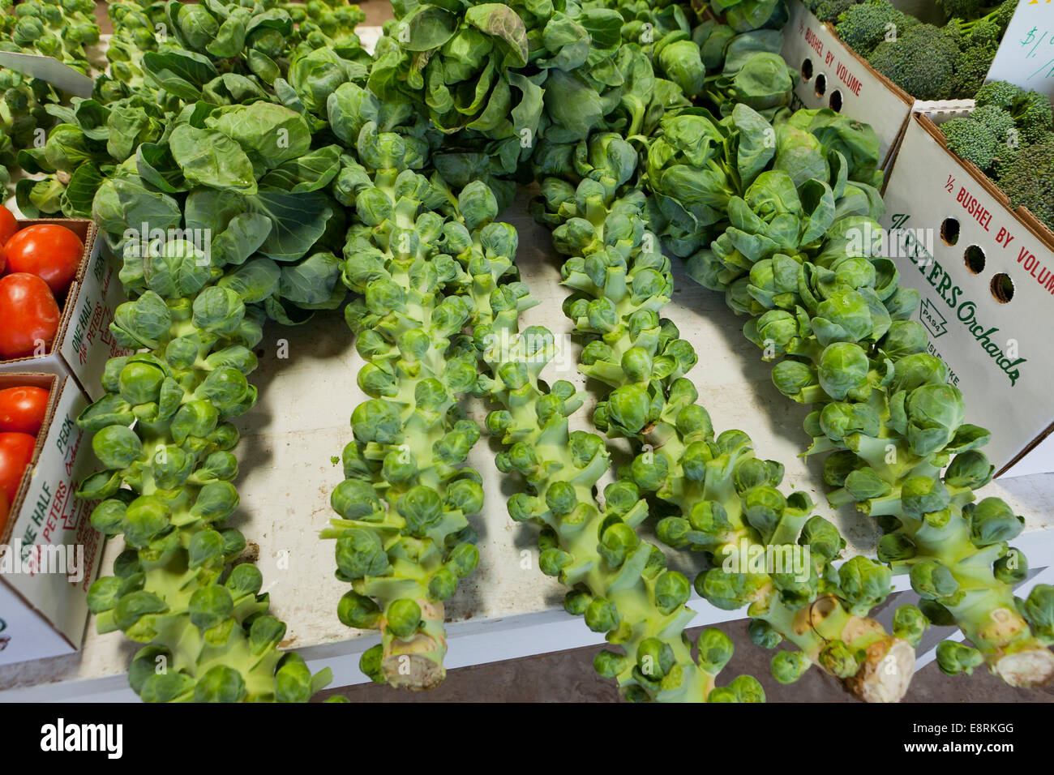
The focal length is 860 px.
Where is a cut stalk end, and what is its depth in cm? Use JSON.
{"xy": [884, 672], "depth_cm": 52.2}
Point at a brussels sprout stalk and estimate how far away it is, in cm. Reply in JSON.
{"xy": [406, 413], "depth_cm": 57.3}
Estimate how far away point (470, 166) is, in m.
0.72
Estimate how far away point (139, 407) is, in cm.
57.1
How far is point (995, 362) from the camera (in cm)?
67.1
